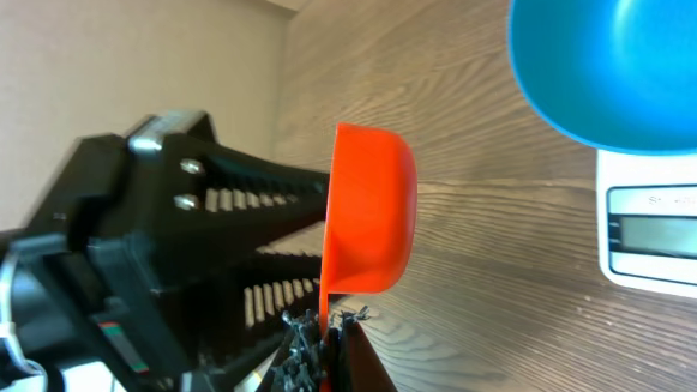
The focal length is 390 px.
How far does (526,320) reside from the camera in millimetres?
315

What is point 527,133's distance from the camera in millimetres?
329

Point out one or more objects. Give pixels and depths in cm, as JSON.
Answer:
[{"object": "blue bowl", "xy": [629, 65], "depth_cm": 22.6}, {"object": "orange-red scoop", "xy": [370, 210], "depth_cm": 9.5}, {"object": "white scale", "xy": [665, 233], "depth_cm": 22.6}]

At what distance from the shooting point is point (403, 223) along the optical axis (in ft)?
0.32

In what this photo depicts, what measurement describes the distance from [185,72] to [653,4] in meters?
0.74

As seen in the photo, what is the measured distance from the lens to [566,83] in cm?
22.3

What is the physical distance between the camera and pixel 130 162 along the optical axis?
0.13 meters

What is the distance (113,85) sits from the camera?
693 mm

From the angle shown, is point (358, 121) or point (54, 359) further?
point (358, 121)

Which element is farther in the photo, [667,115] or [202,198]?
[667,115]

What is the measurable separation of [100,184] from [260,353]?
0.09m

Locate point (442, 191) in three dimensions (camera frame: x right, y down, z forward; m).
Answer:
(0.097, -0.005, 0.409)

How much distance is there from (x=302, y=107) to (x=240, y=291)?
24.17 inches

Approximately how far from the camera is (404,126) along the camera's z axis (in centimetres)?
47.1

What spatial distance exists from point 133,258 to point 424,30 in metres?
0.44

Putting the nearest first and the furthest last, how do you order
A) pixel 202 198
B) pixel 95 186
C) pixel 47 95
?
pixel 95 186 → pixel 202 198 → pixel 47 95

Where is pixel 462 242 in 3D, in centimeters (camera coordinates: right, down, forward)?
(11.0, 4.5, 37.9)

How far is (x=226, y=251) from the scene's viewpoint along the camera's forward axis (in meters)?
0.12
